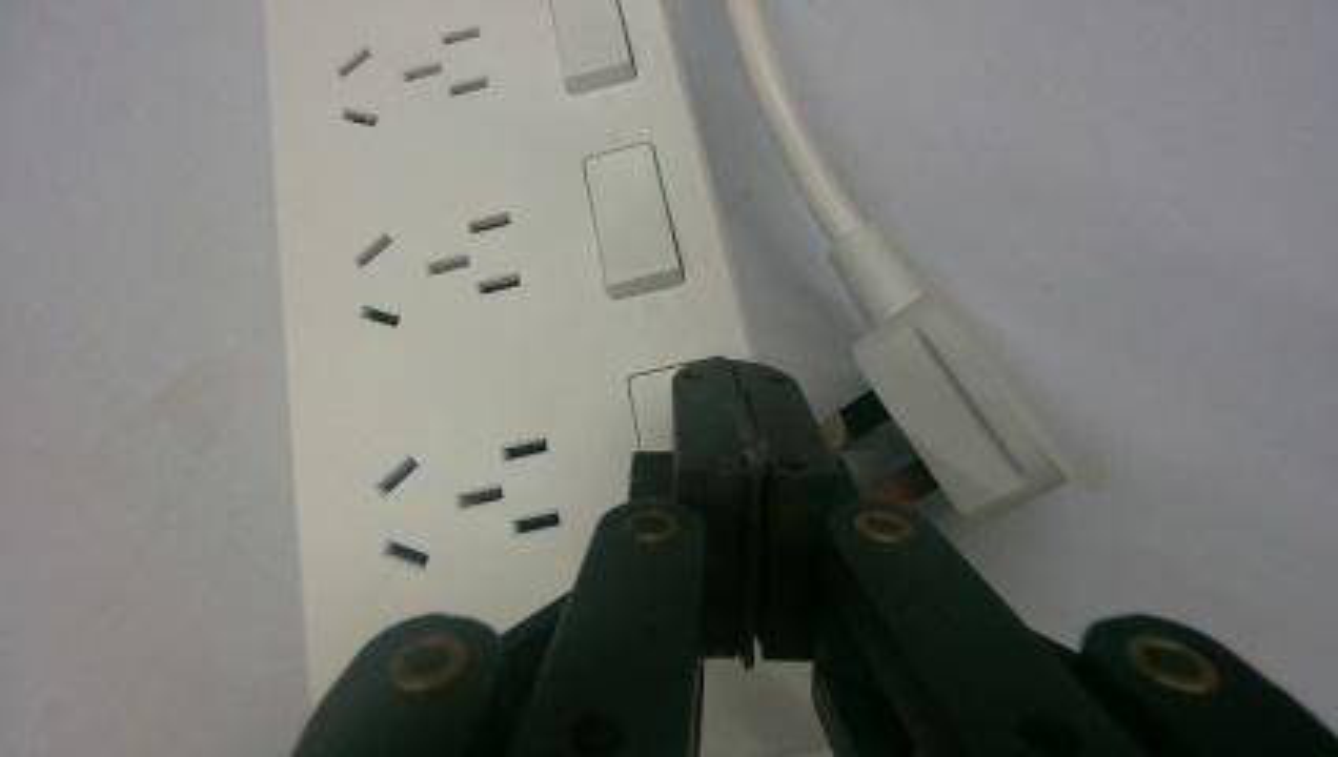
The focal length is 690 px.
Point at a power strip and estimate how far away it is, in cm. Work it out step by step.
Position in the image: (484, 149)
Opposite edges: (290, 348), (740, 320)
Apparent size = sqrt((740 - 290)^2 + (348 - 320)^2) = 451 px
Actual size ≈ 8.5 cm
Distance from the camera = focal length * actual size / apparent size = 690 * 8.5 / 451 = 13.0 cm
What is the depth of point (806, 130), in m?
0.128
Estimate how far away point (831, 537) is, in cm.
6.8
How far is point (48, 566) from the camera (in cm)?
15.1
